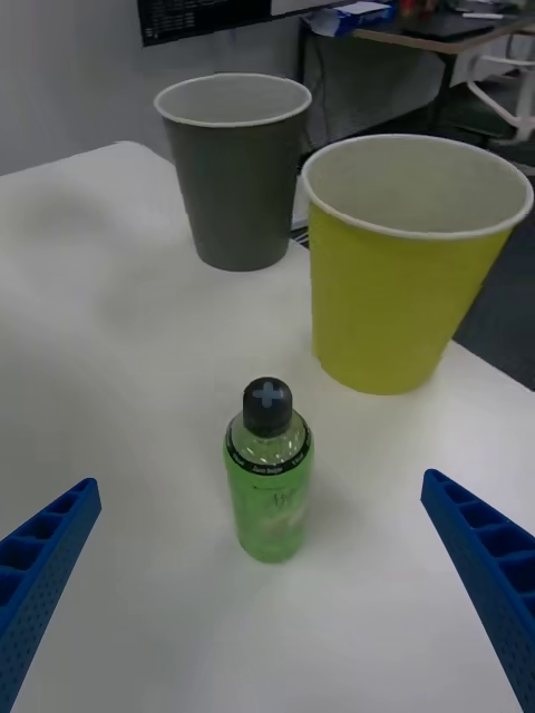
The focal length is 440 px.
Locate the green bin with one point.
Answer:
(408,265)
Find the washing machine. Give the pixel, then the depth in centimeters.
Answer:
no washing machine in this image
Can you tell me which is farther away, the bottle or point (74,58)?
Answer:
point (74,58)
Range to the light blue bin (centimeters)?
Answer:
light blue bin not visible
